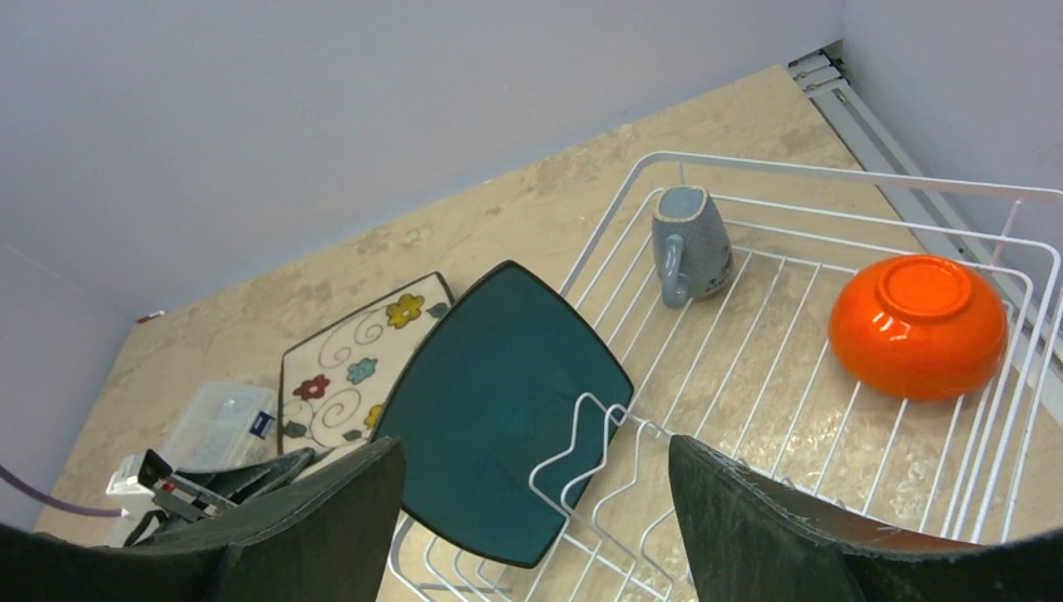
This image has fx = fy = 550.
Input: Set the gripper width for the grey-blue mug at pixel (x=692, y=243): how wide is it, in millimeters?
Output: 62 millimeters.
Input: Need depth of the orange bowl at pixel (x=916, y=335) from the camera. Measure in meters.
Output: 0.352 meters.
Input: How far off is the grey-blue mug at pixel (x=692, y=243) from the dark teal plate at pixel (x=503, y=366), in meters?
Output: 0.187 meters.
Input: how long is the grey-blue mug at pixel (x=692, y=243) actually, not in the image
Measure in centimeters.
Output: 9.7 centimeters.
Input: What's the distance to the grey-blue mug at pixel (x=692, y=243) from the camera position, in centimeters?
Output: 44.4 centimeters.
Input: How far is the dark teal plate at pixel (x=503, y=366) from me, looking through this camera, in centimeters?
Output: 38.2 centimeters.
